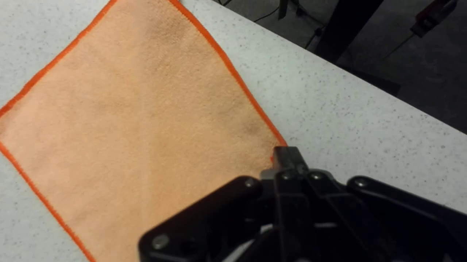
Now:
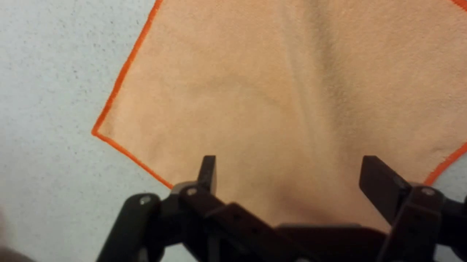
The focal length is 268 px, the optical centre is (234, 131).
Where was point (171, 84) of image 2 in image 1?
[80, 97]
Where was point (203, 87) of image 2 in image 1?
[109, 106]
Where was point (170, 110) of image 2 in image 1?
[71, 122]
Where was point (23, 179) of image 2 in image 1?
out of view
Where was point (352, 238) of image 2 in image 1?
on the gripper
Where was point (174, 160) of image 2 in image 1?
[58, 174]
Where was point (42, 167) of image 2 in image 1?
out of view
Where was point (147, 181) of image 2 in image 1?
[23, 191]
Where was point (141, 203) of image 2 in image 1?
on the gripper
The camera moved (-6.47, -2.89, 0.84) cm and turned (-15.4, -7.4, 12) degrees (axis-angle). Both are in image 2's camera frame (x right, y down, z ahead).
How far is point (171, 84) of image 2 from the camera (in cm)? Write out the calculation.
In image 1: (80, 97)
Lens distortion: small
Corrected for the turn = (80, 97) rotated by (15.4, 7.4, -12) degrees = (105, 55)
Shift in x = 105 − 171 = -66 px
Pixels from centre = 105 − 234 = -129 px
Depth = (focal length × move right − pixels from centre × move ahead) / shift = (268 × (-6.47) − (-129) × 0.84) / (-66) = (-1733.96 − (-108.36)) / (-66) = -1625.6 / (-66) = 24.6 cm
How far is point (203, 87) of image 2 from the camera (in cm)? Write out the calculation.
In image 1: (109, 106)
Lens distortion: small
Corrected for the turn = (109, 106) rotated by (15.4, 7.4, -12) degrees = (134, 57)
Shift in x = 134 − 203 = -69 px
Pixels from centre = 134 − 234 = -100 px
Depth = (focal length × move right − pixels from centre × move ahead) / shift = (268 × (-6.47) − (-100) × 0.84) / (-69) = (-1733.96 − (-84)) / (-69) = -1649.96 / (-69) = 23.9 cm
